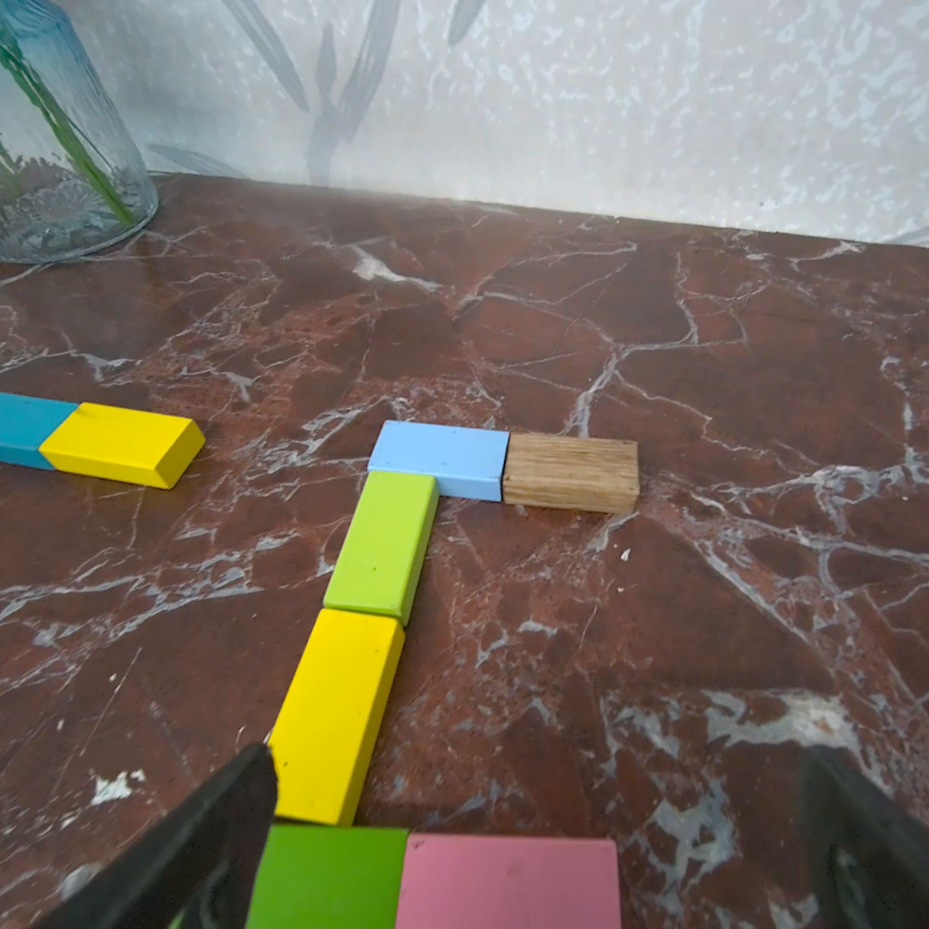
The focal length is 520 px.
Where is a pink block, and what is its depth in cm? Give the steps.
Position in the image: (474, 882)
Edge pixels: (402, 881), (617, 881)
Apparent size = 617 - 402 = 215 px
True size ≈ 6.1 cm
Distance = focal length · true size / apparent size = 520 · 6.1 / 215 = 14.8 cm
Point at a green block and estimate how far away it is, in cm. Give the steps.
Position in the image: (376, 575)
Edge pixels: (365, 612), (399, 474)
Apparent size = √((399 - 365)² + (612 - 474)²) = 142 px
True size ≈ 5.9 cm
Distance = focal length · true size / apparent size = 520 · 5.9 / 142 = 21.6 cm
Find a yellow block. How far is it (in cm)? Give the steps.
Position in the image: (325, 730)
Edge pixels: (283, 702), (378, 729)
Apparent size = √((378 - 283)² + (729 - 702)²) = 99 px
True size ≈ 3.3 cm
Distance = focal length · true size / apparent size = 520 · 3.3 / 99 = 17.3 cm
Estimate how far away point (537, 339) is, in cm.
31.2
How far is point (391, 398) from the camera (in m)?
0.282
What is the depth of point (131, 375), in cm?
29.3
